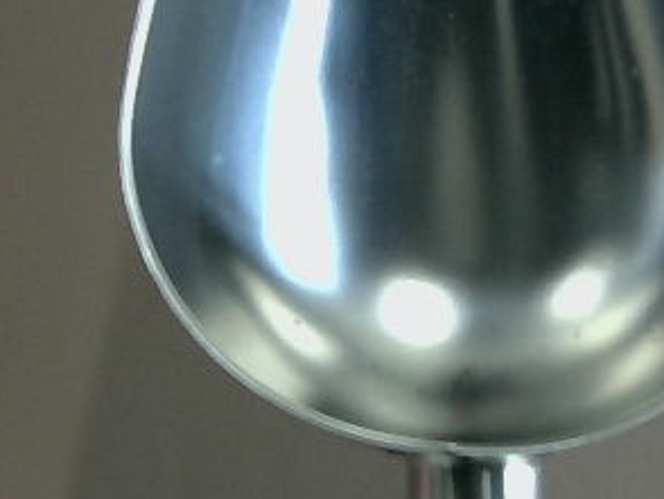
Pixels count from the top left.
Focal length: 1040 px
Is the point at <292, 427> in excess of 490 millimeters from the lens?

Nope.

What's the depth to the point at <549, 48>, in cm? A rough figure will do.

About 16 centimeters from the camera.

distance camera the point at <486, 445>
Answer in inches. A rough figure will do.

It's about 5 inches away.

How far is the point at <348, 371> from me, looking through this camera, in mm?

It's about 144 millimeters away.

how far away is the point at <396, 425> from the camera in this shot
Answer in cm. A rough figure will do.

That's 14 centimeters.

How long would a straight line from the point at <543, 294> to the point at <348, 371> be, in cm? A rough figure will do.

I'd say 3 centimeters.

